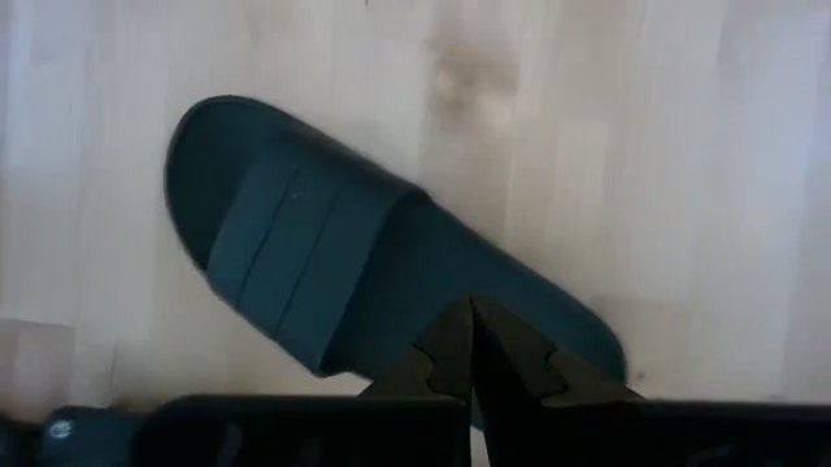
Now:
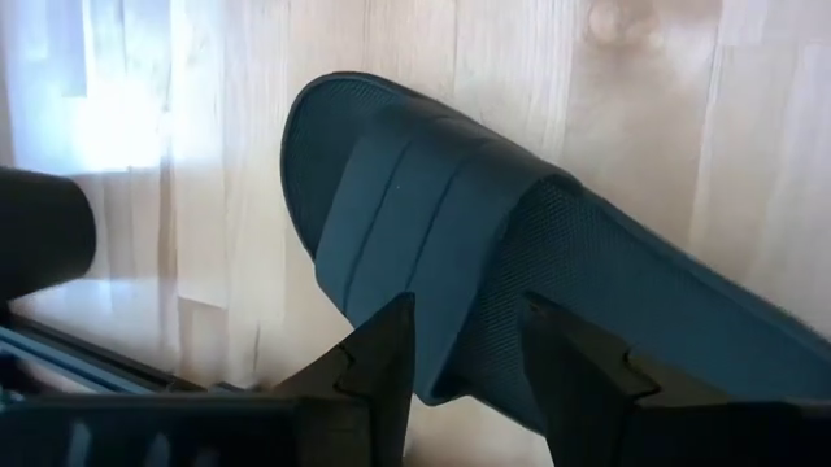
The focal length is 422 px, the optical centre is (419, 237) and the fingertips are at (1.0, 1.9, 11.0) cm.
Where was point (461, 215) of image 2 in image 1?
[349, 219]
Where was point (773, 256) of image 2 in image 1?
[552, 253]
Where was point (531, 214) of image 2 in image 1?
[397, 221]
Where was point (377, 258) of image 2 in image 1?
[275, 255]
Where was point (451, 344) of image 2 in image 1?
[334, 329]
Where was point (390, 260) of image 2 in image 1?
[287, 255]
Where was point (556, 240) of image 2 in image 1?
[416, 240]
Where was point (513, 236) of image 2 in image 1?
[384, 237]
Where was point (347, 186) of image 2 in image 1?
[246, 193]
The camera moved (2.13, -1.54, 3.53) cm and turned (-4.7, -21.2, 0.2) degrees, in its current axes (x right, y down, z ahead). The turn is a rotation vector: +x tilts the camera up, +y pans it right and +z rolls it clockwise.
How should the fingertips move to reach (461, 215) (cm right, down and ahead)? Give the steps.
In image 1: (349, 219)
Lens distortion: small
Without the rotation = (349, 219) rotated by (4.7, 21.2, -0.2) degrees = (507, 183)
Disparity in x = 507 − 461 = 46 px
Pixels from centre = 507 − 419 = 88 px
Depth = (focal length × move right − pixels from centre × move ahead) ÷ disparity = (422 × 2.13 − 88 × 3.53) ÷ 46 = (898.86 − 310.64) ÷ 46 = 588.22 ÷ 46 = 12.8 cm
Right of the camera = (x − centre x) × depth ÷ focal length = (461 − 419) × 12.8 ÷ 422 = 1.3 cm
Down from the camera = (y − centre y) × depth ÷ focal length = (215 − 237) × 12.8 ÷ 422 = -0.7 cm
From the fingertips = (right, down, depth) − fingertips = (1.3, -0.7, 12.8) − (1.0, 1.9, 11.0) = (0.3, -2.6, 1.8) cm
If I closed now, would that point be between the fingertips? no
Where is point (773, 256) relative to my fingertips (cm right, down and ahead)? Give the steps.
In image 1: (552, 253)
Lens distortion: small
Without the rotation = (552, 253) rotated by (4.7, 21.2, -0.2) degrees = (757, 217)
Disparity in y = 217 − 256 = -39 px
Pixels from centre = 217 − 237 = -20 px
Depth = (focal length × move down − pixels from centre × move ahead) ÷ disparity = (422 × (-1.54) − (-20) × 3.53) ÷ (-39) = (-649.88 − (-70.6)) ÷ (-39) = -579.28 ÷ (-39) = 14.9 cm
Right of the camera ≈ 12.7 cm
Down from the camera ≈ 0.7 cm
From the fingertips = (right, down, depth) − fingertips = (12.7, 0.7, 14.9) − (1.0, 1.9, 11.0) = (11.7, -1.2, 3.9) cm
If I closed now, would that point be between the fingertips? no
